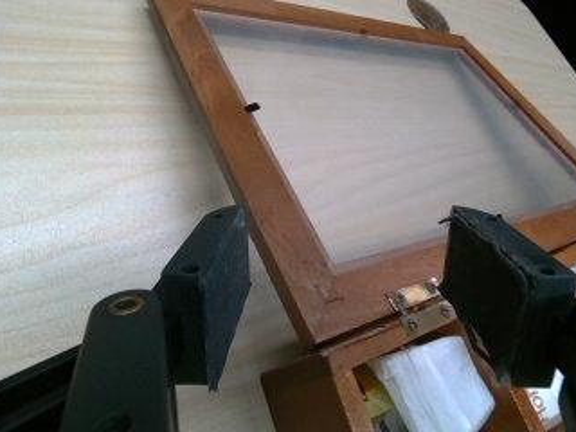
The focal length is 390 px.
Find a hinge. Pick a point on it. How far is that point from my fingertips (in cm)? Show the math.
Where the fingertips would meet: pixel (348, 242), depth ≈ 11.4 cm
Hinge: pixel (416, 301), depth ≈ 13.0 cm
Forward = object depth − fingertip depth = 13.0 − 11.4 = 1.6 cm
Right of the fingertips ≈ 2.4 cm
Down from the fingertips ≈ 2.1 cm
Total distance = √(forward² + right² + down²) = √(1.6² + 2.4² + 2.1²) = 3.6 cm
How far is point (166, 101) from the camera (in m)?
0.181
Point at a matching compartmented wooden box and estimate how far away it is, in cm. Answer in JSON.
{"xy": [377, 130], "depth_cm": 24.4}
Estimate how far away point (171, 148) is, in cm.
17.1
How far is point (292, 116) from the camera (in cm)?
21.5
